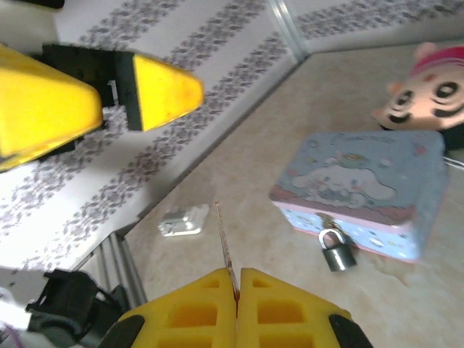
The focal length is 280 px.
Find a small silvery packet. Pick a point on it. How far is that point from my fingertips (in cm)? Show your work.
Where the fingertips would meet: at (236, 281), depth ≈ 9.4 cm
Small silvery packet: at (181, 220), depth ≈ 55.2 cm
Ahead = object depth - fingertip depth = 55.2 - 9.4 = 45.8 cm
Right of the fingertips ≈ -10.2 cm
Down from the fingertips ≈ 5.4 cm
Total distance = √(ahead² + right² + down²) = √(45.8² + (-10.2)² + 5.4²) = 47.2 cm
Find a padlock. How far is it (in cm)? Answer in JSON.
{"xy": [338, 254], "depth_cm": 32.7}
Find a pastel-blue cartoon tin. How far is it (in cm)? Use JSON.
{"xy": [362, 185], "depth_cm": 31.1}
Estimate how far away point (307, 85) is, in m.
0.693
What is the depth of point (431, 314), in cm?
26.2
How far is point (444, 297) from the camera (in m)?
0.265
